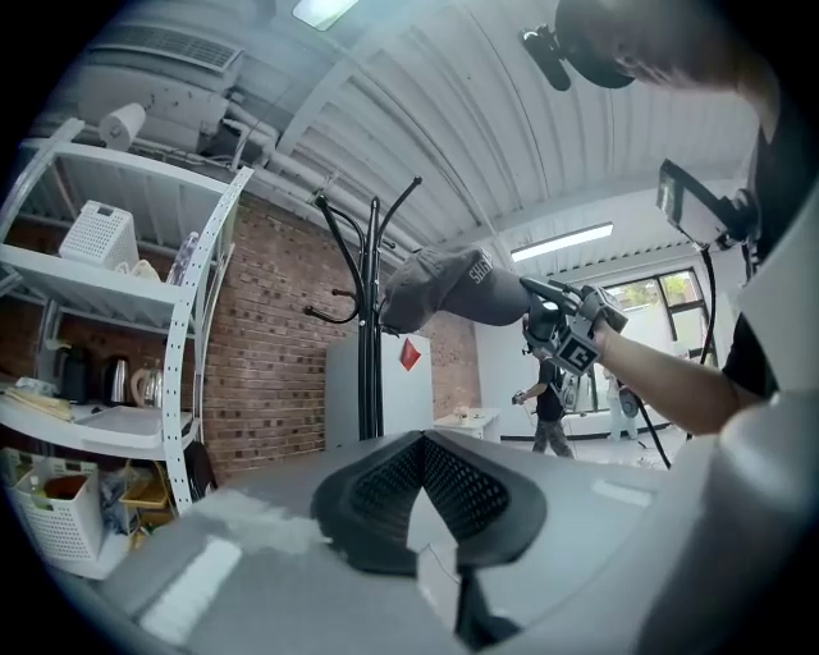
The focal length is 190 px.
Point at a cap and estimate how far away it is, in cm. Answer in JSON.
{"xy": [458, 280], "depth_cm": 29.2}
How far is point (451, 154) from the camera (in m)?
1.20
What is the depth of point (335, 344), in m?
1.20
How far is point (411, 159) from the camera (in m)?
1.25
